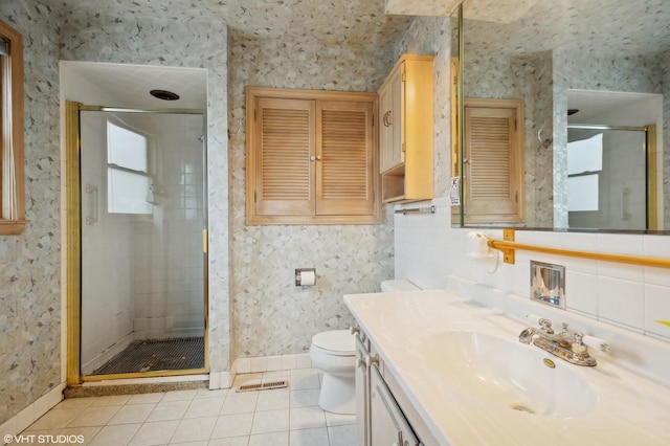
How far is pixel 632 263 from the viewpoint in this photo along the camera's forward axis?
0.65 metres

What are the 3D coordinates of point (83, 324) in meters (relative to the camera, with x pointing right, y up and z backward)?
(-1.82, -0.73, -2.08)

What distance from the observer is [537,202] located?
3.38ft

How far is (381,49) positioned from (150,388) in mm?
3098

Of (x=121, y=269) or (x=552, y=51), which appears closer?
(x=552, y=51)

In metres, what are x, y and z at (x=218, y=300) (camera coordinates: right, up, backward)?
(-0.84, -0.56, -2.05)

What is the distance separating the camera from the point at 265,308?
229 cm

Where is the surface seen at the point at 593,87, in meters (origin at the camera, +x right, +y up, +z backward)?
(0.76, 0.40, -0.85)

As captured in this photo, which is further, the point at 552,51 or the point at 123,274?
the point at 123,274

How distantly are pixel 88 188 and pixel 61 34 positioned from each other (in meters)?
1.05

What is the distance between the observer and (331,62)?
2.33m

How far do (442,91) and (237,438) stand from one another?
2.22 metres

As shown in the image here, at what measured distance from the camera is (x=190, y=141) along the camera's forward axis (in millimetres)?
2479

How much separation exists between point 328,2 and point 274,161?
1112mm

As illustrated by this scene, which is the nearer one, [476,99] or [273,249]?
[476,99]

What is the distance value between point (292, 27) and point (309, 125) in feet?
2.23

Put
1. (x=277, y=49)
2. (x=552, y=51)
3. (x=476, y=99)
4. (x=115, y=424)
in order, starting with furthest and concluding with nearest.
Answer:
(x=277, y=49) → (x=115, y=424) → (x=476, y=99) → (x=552, y=51)

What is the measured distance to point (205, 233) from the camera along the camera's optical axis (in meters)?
2.10

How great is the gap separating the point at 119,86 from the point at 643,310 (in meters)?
3.23

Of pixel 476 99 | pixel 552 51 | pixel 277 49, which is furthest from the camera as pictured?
pixel 277 49

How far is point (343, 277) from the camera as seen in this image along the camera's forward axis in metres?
2.38

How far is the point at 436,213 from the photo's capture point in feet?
5.55

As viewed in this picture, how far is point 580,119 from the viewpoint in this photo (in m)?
0.86
